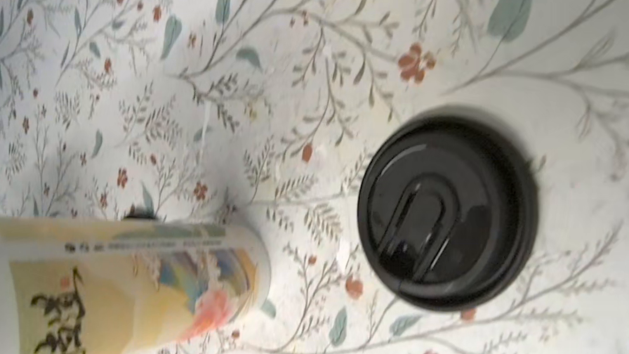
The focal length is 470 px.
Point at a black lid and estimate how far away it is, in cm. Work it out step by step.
Pixel: (450, 189)
Endpoints: (358, 212), (536, 212)
Size in pixels = 536 - 358 = 178 px
Actual size ≈ 8.4 cm
Depth = focal length · actual size / size in pixels = 470 · 8.4 / 178 = 22.2 cm
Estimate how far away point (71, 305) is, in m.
0.198
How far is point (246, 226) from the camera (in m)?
0.321
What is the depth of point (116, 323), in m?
0.216
